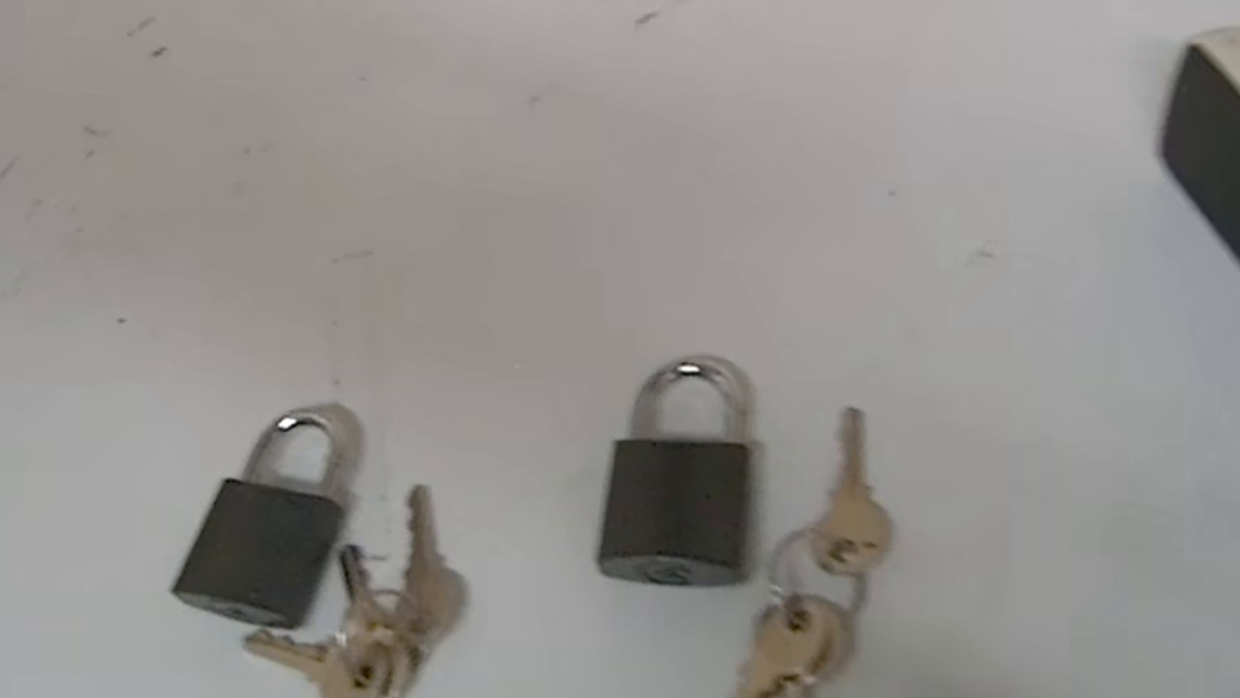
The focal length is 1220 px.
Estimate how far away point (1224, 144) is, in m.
0.27
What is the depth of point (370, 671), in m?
0.27
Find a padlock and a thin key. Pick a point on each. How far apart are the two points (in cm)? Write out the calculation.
Padlock: pixel (263, 542), depth ≈ 28.6 cm
Thin key: pixel (856, 533), depth ≈ 26.2 cm
Gap across the image ≈ 13.4 cm
Depth gap = 28.6 - 26.2 = 2.4 cm
Straight-line distance = √(gap across the image² + depth gap²) = √(13.4² + 2.4²) = 13.6 cm
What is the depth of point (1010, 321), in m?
0.29
